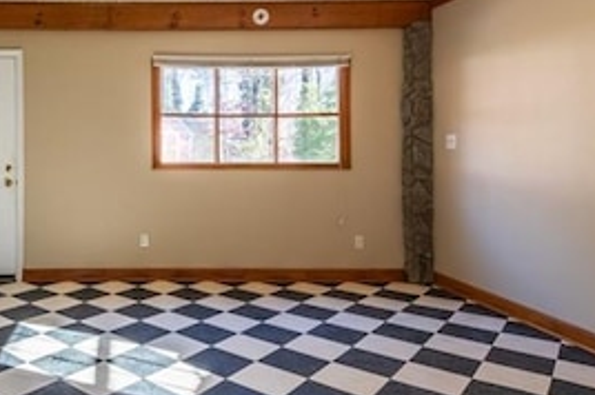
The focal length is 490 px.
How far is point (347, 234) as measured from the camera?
4807 mm

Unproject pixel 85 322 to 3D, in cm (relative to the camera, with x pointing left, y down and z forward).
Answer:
(144, 85, 314)

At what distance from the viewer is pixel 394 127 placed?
4834 millimetres

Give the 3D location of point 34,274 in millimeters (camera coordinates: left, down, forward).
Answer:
(2306, 695, 3918)

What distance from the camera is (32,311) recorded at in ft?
10.6

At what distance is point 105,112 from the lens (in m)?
4.02

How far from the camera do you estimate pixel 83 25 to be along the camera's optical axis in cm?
382

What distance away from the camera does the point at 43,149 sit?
3.84 meters

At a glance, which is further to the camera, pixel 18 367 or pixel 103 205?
pixel 103 205

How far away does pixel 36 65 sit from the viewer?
374cm

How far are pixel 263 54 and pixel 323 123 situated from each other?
83 centimetres

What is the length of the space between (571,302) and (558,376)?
0.68m

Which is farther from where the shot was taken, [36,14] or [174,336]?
[36,14]

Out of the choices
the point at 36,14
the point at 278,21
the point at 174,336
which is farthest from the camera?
the point at 278,21

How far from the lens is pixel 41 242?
3.92m

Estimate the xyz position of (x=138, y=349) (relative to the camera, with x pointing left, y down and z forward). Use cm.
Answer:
(96, 89, 284)

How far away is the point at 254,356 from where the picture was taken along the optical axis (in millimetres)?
2982

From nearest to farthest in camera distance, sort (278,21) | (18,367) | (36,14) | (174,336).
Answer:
(18,367) → (174,336) → (36,14) → (278,21)

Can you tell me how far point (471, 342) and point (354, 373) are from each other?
99cm

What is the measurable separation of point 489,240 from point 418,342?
124 centimetres

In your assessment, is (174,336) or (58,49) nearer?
(174,336)

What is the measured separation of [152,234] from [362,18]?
2.65 m

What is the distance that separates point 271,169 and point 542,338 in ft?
6.96
